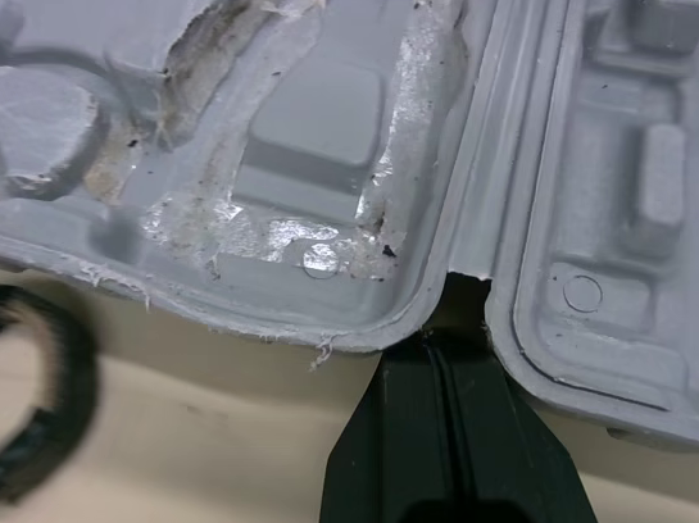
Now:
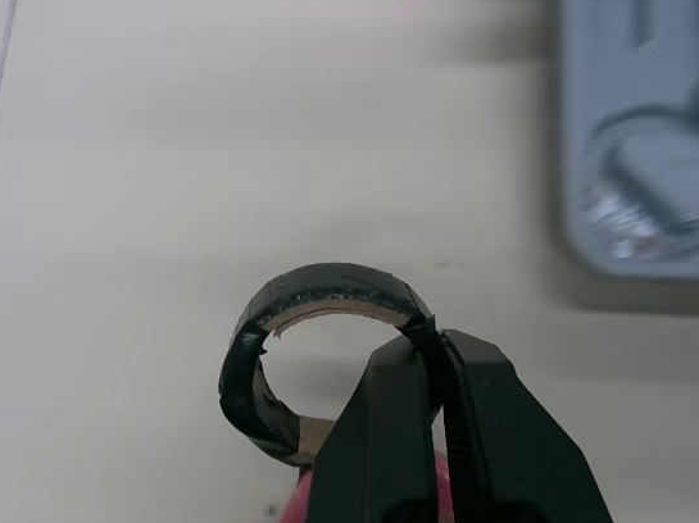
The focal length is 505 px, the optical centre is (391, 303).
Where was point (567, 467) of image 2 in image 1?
on the gripper
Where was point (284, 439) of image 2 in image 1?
on the gripper
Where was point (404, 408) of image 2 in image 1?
on the gripper
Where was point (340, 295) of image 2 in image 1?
moved
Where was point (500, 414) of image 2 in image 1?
on the gripper
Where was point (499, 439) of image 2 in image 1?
on the gripper
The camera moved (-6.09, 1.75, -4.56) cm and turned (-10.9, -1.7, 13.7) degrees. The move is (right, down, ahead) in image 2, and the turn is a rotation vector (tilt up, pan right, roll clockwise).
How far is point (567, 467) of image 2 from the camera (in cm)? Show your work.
Match in image 1: it moves with the camera, so can't triangulate
Depth ≈ 6.3 cm
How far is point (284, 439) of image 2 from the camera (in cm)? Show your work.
Match in image 1: it moves with the camera, so can't triangulate
Depth ≈ 9.1 cm
